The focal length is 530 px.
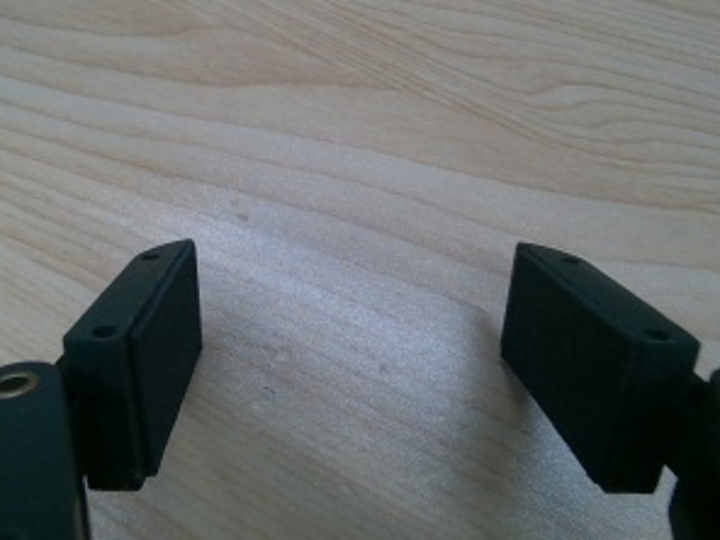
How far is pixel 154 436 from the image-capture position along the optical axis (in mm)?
68

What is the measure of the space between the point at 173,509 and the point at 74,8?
0.468 feet

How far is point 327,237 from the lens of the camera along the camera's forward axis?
0.385 feet

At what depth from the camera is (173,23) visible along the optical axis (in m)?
0.147

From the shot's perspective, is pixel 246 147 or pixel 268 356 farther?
pixel 246 147

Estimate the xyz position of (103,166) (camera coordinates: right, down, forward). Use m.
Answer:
(-0.062, -0.025, 0.121)

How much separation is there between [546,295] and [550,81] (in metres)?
0.087

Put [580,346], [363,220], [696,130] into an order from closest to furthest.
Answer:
[580,346] → [363,220] → [696,130]

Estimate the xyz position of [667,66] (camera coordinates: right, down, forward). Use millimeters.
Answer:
(85, -56, 153)

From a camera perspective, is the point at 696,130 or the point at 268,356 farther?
the point at 696,130

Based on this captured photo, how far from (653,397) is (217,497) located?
0.068m

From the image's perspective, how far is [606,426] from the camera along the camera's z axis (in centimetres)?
7.0

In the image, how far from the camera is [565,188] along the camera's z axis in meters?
0.129

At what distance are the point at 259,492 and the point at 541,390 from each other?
0.050m

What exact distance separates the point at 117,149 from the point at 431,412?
9.4 centimetres

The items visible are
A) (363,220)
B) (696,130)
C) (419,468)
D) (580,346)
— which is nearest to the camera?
(580,346)

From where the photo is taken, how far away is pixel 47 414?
0.055 metres

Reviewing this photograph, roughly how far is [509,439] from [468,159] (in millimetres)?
66

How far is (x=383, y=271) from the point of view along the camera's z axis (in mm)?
115

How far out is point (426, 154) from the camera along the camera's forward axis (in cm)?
13.1

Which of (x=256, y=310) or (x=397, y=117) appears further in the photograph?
(x=397, y=117)

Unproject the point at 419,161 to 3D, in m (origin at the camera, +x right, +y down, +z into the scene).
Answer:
(0.014, -0.026, 0.130)

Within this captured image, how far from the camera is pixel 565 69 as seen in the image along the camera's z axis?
14.9 cm
